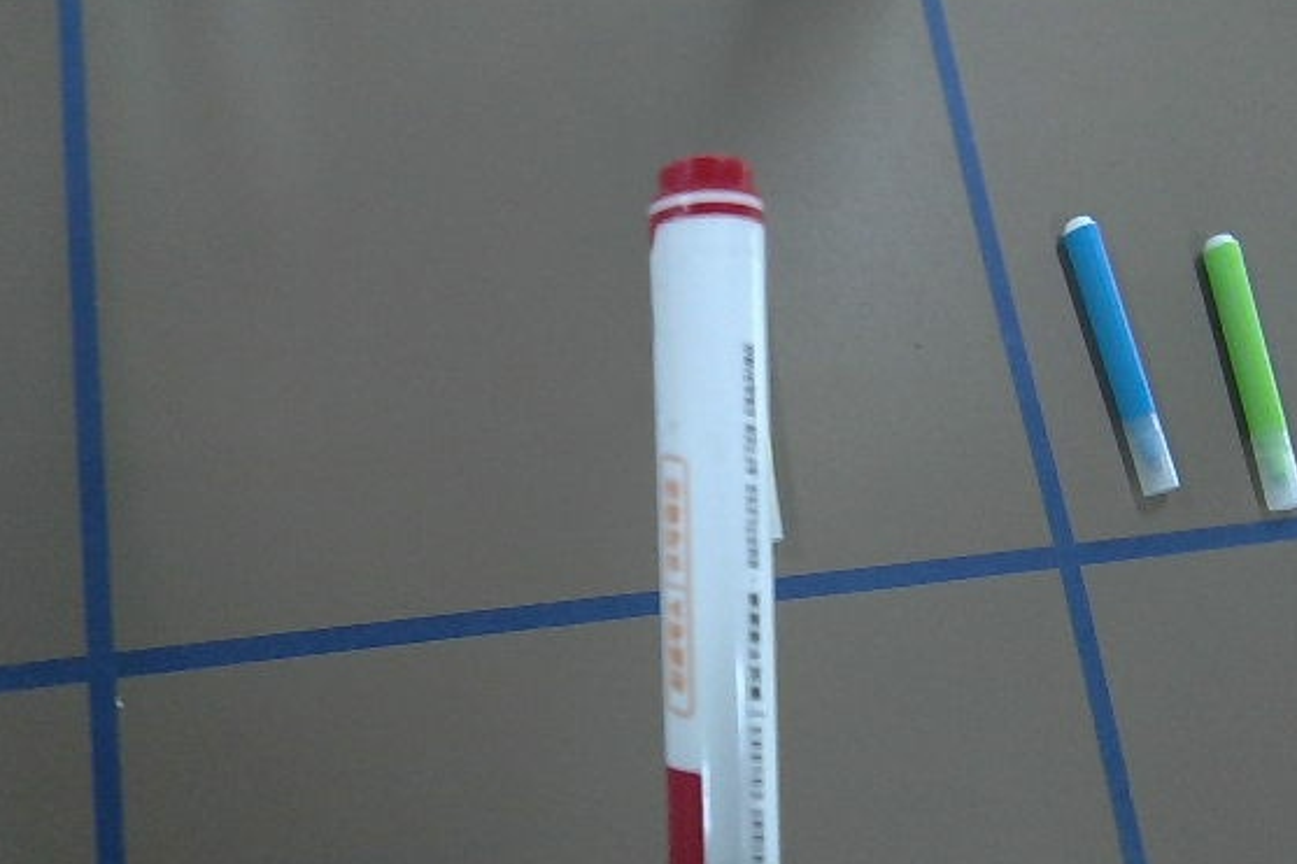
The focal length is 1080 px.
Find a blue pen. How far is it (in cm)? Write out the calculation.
Location: (1081, 236)
Endpoints: (1076, 217), (1162, 493)
Apparent size = sqrt((1162 - 1076)**2 + (493 - 217)**2) = 289 px
Physical size ~ 13.6 cm
Distance from the camera = focal length * physical size / apparent size = 1080 * 13.6 / 289 = 50.8 cm
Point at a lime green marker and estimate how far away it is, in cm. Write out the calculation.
Location: (1221, 250)
Endpoints: (1218, 237), (1287, 507)
Apparent size = sqrt((1287 - 1218)**2 + (507 - 237)**2) = 279 px
Physical size ~ 13.2 cm
Distance from the camera = focal length * physical size / apparent size = 1080 * 13.2 / 279 = 51.1 cm
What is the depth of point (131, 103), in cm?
48.3
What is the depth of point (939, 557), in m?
0.481
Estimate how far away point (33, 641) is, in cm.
42.9
